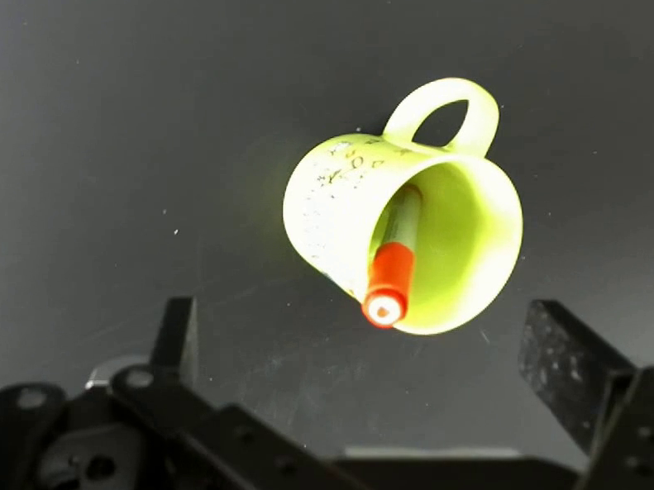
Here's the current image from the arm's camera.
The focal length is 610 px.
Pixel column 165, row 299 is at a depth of 33.8 cm.
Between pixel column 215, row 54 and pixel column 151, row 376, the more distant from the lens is pixel column 215, row 54.
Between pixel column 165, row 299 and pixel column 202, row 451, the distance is 26.2 cm.
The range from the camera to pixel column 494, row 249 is 30.7 cm.
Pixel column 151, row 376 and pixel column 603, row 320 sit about 45.9 cm from each other.
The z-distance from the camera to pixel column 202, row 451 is 8.7 cm.
